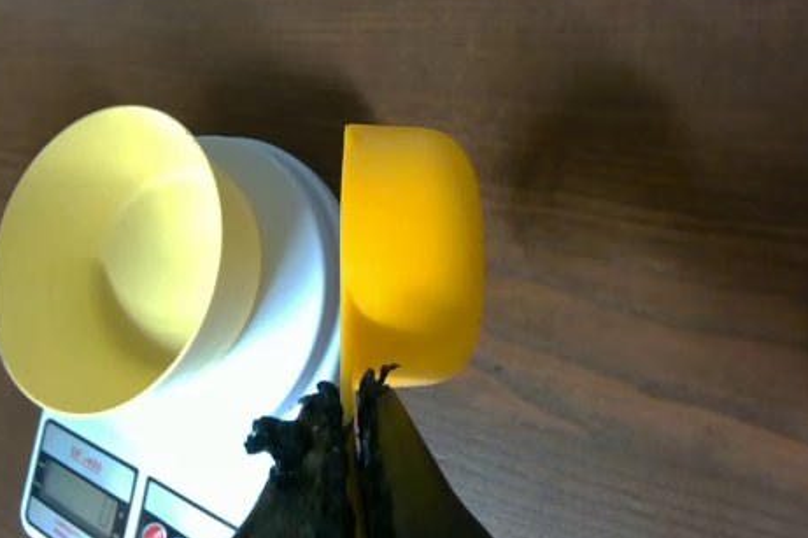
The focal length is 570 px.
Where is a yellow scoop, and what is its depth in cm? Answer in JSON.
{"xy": [412, 221], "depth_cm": 12.4}
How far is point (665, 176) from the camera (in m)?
0.214
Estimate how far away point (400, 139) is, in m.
0.141
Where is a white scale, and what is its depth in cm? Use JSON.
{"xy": [148, 481], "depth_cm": 25.7}
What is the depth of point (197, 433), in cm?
24.3
